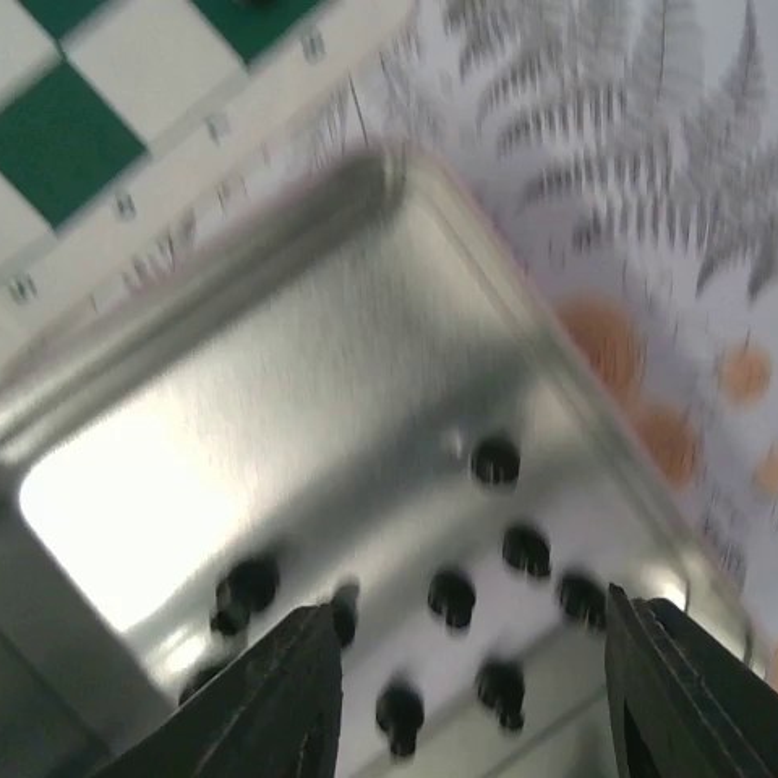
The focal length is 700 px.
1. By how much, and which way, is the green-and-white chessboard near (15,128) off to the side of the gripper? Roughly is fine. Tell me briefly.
Maybe 14 centimeters to the left.
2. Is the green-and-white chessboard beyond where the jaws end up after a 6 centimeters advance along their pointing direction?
Yep.
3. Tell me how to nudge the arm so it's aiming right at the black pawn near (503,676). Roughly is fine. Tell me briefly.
Just 0 centimeters to the right and 11 centimeters down.
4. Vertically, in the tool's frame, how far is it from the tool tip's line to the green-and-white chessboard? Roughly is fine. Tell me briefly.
Shift 6 centimeters up to line up.
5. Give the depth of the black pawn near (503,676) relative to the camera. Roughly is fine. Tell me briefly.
Depth: 23 centimeters.
